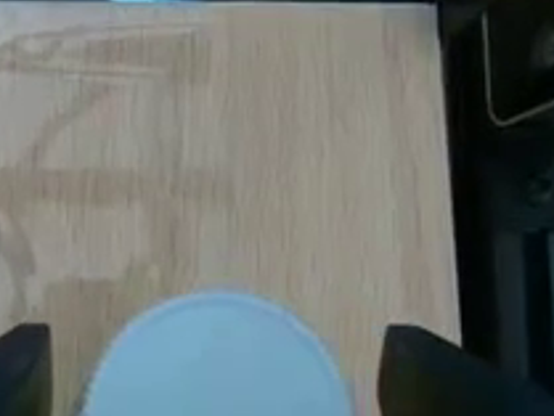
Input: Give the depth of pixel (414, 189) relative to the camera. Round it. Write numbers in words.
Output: six inches
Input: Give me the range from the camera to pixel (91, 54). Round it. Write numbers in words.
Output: six inches
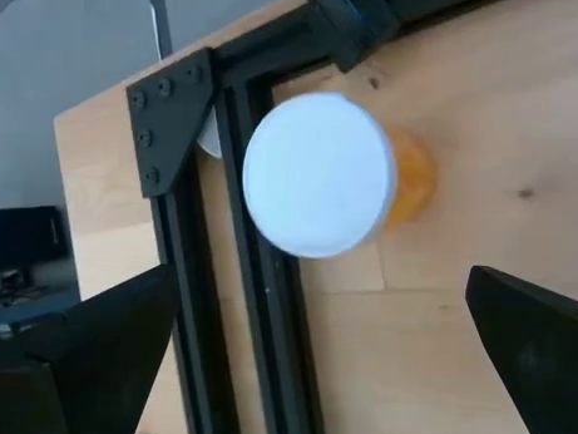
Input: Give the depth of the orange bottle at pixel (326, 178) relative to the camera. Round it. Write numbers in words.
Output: four inches
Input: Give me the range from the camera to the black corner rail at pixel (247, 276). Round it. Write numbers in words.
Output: seven inches
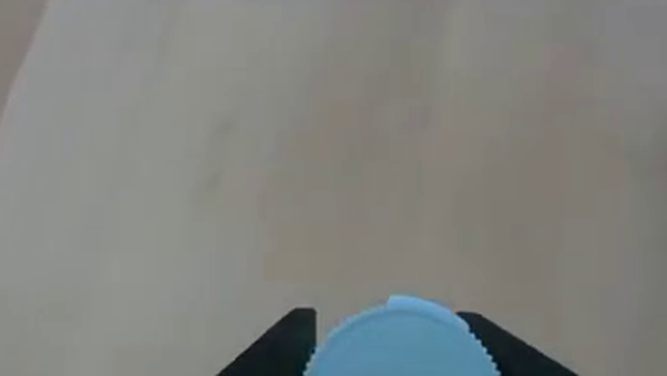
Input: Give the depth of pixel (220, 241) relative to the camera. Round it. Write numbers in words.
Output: eight inches
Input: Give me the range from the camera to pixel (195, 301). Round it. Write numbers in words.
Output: eight inches
